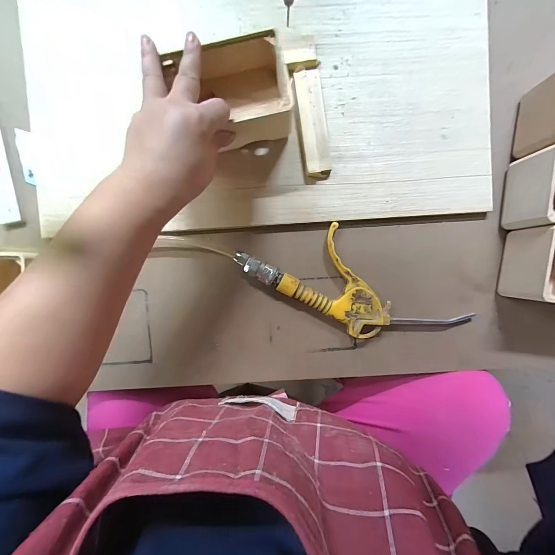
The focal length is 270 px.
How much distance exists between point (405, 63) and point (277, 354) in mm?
346

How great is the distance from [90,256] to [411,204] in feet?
0.986

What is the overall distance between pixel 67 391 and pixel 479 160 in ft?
1.399

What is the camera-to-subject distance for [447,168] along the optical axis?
29.2cm

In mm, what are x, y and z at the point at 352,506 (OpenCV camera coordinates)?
(41, 124, 147)

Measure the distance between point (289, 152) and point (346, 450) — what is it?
0.906ft

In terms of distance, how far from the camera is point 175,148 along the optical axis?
0.195 m

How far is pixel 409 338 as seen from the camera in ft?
1.018

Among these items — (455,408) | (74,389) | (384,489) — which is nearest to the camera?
(384,489)

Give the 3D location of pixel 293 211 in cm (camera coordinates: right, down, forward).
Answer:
(1.7, -7.3, 29.7)

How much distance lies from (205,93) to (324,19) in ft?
0.505

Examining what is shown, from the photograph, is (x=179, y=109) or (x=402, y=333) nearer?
(x=179, y=109)

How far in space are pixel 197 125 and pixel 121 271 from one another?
0.394 feet

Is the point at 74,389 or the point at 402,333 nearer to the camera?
the point at 74,389

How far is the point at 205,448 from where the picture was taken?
0.149 meters

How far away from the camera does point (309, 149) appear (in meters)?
0.283

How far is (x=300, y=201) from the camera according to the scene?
295 millimetres

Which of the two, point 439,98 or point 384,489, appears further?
point 439,98

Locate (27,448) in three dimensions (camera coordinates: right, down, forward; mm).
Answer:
(-142, 97, 154)

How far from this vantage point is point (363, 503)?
0.146 m

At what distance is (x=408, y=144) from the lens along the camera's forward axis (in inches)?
11.52

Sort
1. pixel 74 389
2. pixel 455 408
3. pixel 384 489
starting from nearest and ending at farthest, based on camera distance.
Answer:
pixel 384 489, pixel 74 389, pixel 455 408

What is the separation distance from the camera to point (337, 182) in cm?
29.3
